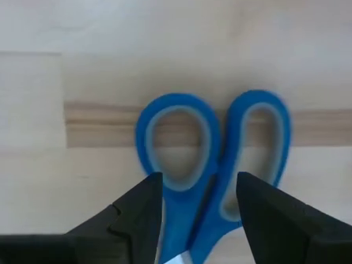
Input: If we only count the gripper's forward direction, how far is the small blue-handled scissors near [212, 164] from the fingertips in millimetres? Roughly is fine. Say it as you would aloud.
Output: Nineteen millimetres
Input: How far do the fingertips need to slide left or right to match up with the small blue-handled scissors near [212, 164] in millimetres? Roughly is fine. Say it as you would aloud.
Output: Right: seven millimetres
